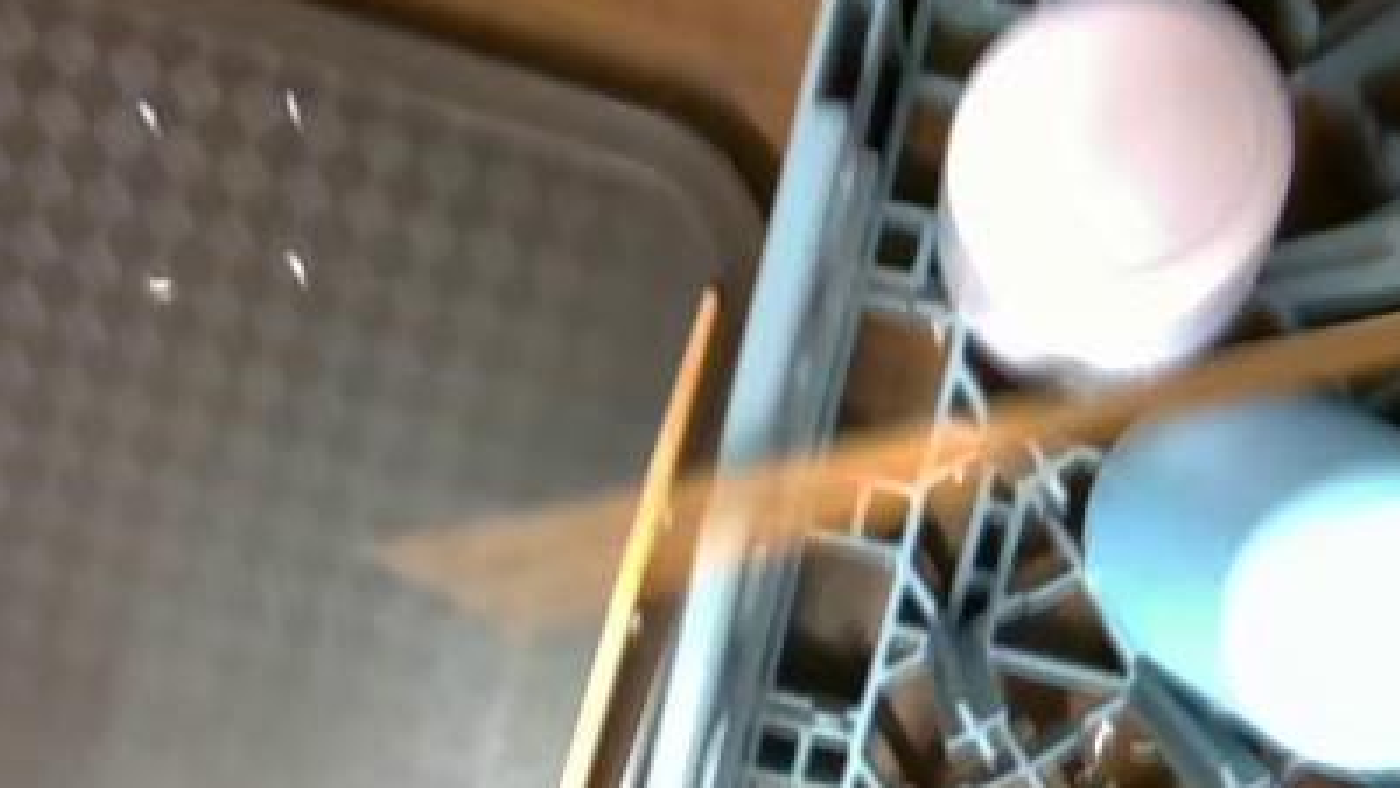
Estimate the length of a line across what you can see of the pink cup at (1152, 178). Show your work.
Real size ≈ 5.8 cm
Endpoints: (943, 178), (1289, 178)
Size in pixels = 1289 − 943 = 346 px
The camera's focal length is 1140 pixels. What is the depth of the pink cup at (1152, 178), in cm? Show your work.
Depth = focal length × real size ÷ size in pixels = 1140 × 5.8 ÷ 346 = 19.1 cm
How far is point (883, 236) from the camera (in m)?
0.287
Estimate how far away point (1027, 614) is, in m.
0.297
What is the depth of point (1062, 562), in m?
0.290
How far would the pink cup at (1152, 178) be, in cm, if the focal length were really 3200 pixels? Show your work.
Depth = focal length × real size ÷ size in pixels = 3200 × 5.8 ÷ 346 = 53.6 cm
